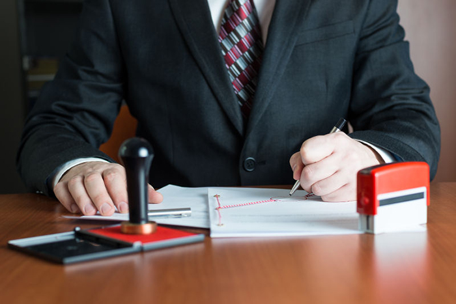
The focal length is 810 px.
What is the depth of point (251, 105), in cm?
136.8
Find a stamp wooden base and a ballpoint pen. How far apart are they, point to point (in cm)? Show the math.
Stamp wooden base: at (138, 228), depth ~ 84.0 cm
Ballpoint pen: at (333, 130), depth ~ 108.2 cm
Offset across the image ~ 25.7 cm
Depth offset = 108.2 - 84.0 = 24.2 cm
Straight-line distance = sqrt(offset across the image**2 + depth offset**2) = sqrt(25.7**2 + 24.2**2) = 35.3 cm
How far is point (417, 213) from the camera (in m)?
0.91
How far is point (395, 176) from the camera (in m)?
0.88
